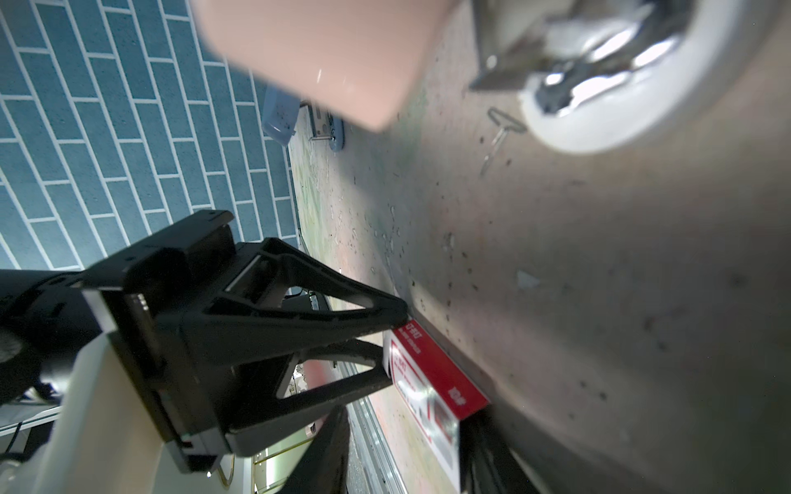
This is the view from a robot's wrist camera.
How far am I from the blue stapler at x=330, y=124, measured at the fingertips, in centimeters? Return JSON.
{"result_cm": 16.4}
